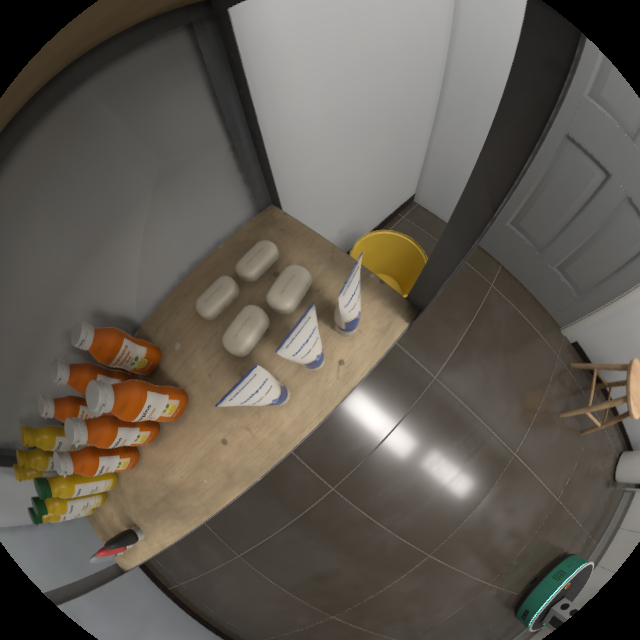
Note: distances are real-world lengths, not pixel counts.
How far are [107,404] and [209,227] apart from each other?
0.374 m

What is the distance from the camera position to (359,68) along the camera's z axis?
317 millimetres

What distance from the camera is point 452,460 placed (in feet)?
2.405

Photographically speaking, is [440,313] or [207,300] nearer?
[207,300]

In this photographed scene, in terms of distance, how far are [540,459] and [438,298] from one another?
103.1 cm

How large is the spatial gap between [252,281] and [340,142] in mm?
447

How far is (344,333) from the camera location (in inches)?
13.91

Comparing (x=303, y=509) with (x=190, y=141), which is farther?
(x=303, y=509)

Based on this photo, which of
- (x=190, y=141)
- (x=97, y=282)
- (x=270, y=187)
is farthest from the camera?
(x=270, y=187)

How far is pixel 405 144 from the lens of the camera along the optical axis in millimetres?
703

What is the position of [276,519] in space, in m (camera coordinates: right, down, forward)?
(-0.178, 0.816, 0.704)

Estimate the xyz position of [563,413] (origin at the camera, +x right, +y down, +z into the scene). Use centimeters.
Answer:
(127.7, 49.0, 67.6)

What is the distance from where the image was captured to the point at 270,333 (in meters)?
0.379

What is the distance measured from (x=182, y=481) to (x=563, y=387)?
164.3 cm

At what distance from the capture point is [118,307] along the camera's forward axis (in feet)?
1.137

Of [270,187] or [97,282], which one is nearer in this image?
[97,282]

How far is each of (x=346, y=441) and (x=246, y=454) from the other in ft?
1.957

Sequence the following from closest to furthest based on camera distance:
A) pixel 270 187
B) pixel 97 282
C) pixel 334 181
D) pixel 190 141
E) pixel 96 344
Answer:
pixel 96 344 → pixel 190 141 → pixel 97 282 → pixel 270 187 → pixel 334 181

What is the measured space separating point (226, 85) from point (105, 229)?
0.292 metres

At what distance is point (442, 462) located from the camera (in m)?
0.737

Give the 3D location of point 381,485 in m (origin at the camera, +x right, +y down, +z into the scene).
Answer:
(0.239, 0.643, 0.733)

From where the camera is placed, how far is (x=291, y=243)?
438mm

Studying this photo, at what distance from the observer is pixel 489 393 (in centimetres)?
80.9
